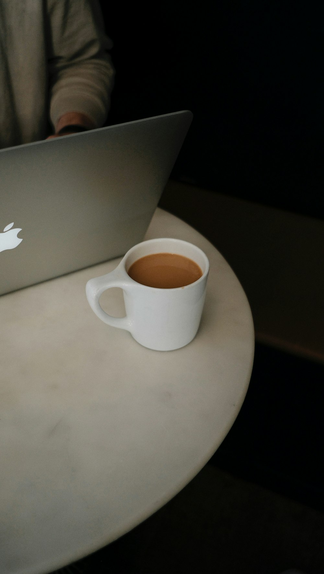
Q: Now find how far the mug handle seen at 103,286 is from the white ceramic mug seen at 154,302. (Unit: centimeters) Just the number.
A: 5.3
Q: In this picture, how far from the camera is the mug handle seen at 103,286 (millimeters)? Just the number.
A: 536
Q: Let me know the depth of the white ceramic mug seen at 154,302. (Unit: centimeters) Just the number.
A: 53.0
